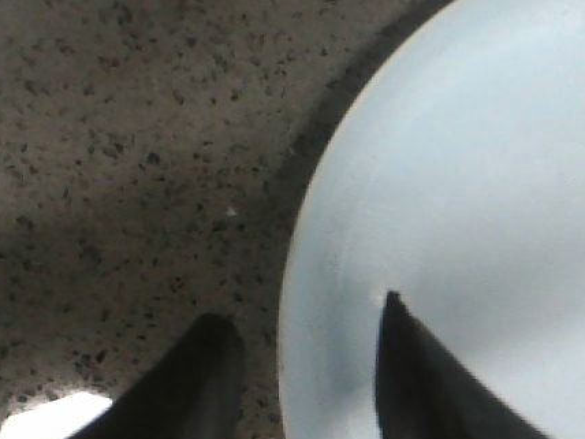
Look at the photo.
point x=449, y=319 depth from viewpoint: 6.5 inches
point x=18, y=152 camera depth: 6.0 inches
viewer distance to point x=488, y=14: 5.8 inches
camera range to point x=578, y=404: 6.7 inches
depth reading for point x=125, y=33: 6.1 inches
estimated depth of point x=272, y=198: 6.3 inches
